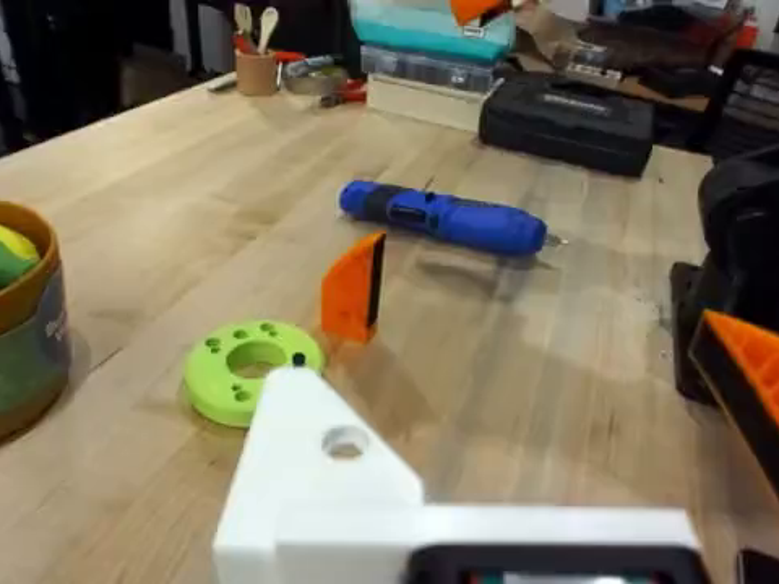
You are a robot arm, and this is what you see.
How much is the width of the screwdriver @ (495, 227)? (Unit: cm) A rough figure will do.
4

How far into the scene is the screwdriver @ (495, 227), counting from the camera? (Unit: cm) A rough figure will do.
55

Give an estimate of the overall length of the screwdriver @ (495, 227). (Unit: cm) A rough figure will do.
23

